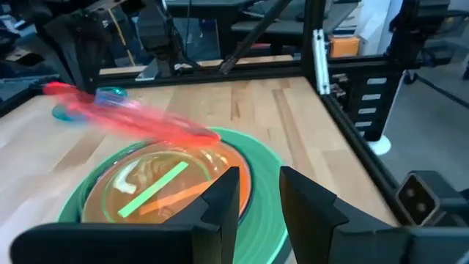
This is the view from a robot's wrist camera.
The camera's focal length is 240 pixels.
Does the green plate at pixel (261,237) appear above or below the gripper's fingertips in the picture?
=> below
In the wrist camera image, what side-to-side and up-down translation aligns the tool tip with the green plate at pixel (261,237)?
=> 13 mm right / 117 mm down
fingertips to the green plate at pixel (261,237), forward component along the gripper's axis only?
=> 85 mm
